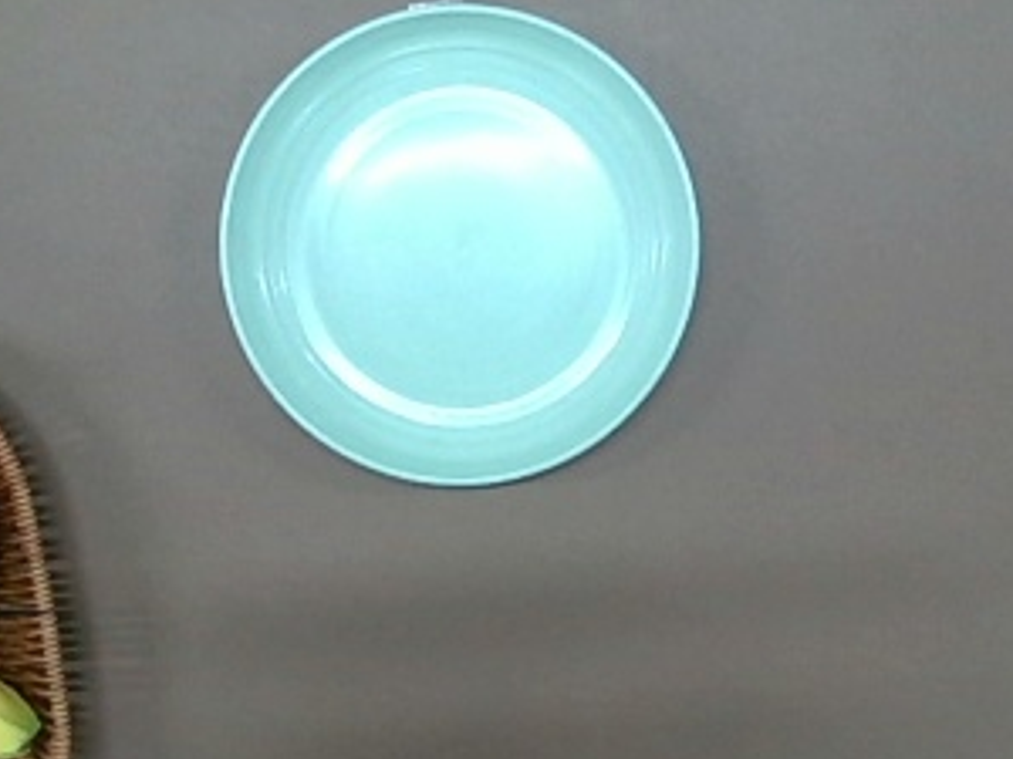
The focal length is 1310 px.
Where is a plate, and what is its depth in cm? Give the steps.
Pixel: (457, 217)
Edges: (236, 170), (687, 320)
Apparent size = sqrt((687 - 236)^2 + (320 - 170)^2) = 475 px
Actual size ≈ 19.7 cm
Depth = focal length * actual size / apparent size = 1310 * 19.7 / 475 = 54.3 cm
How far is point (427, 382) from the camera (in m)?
0.565
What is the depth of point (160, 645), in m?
0.584
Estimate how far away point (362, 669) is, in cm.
58.2
